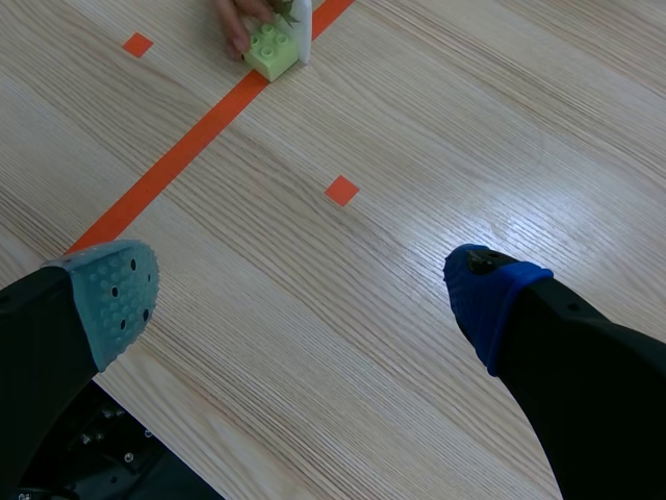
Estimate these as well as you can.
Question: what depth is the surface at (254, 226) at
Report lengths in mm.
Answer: 303 mm

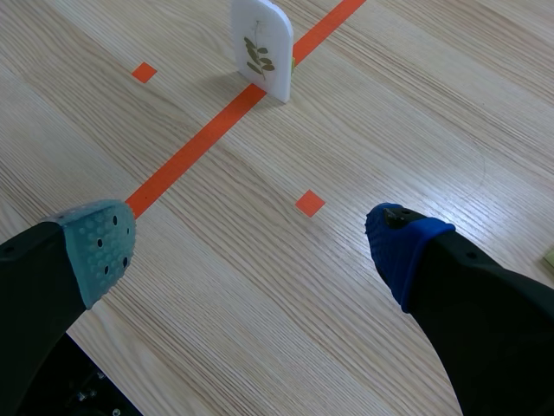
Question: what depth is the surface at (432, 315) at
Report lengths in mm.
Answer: 93 mm

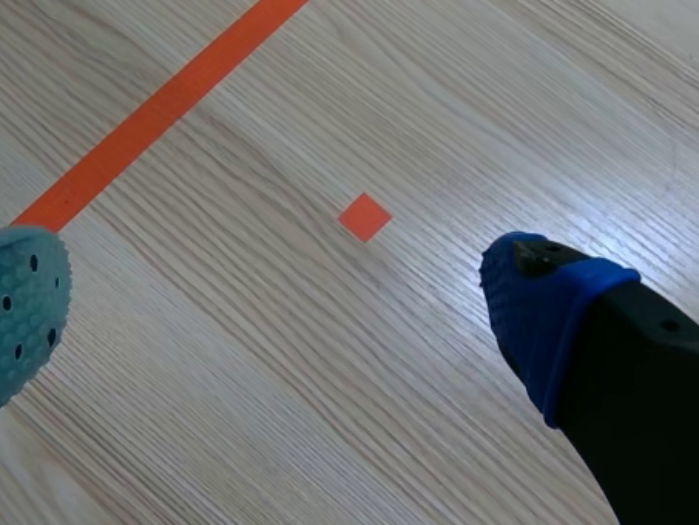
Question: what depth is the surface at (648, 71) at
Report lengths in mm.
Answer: 345 mm

